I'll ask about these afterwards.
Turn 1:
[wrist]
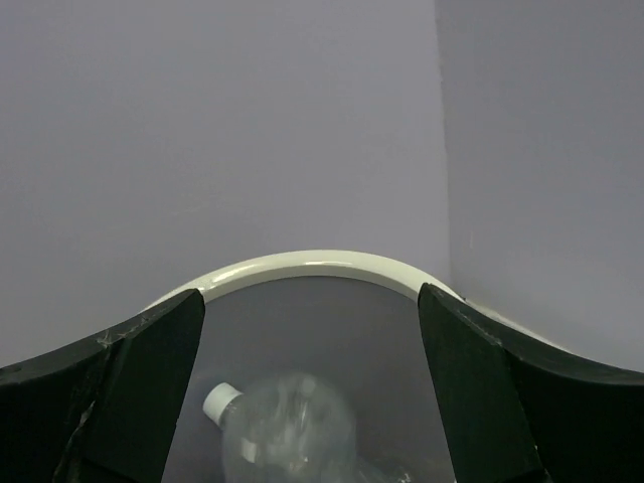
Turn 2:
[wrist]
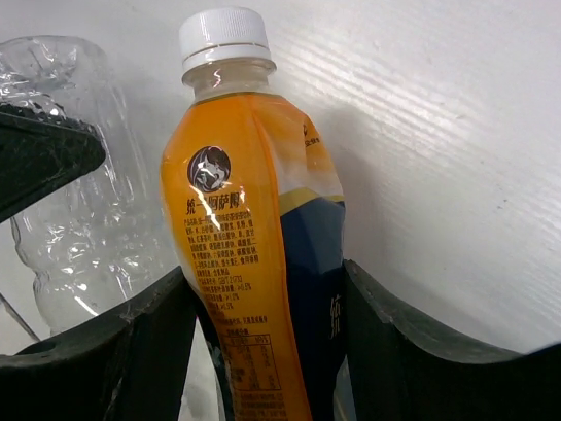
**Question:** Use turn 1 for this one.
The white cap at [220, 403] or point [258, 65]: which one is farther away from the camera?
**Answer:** point [258, 65]

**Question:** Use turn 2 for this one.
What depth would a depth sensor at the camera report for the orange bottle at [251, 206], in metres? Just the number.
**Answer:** 0.110

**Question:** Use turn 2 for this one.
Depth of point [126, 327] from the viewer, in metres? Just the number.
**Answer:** 0.087

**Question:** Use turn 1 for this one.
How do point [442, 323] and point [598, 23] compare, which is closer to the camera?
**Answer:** point [442, 323]

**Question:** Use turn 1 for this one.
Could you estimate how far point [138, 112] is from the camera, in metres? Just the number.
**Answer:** 0.338

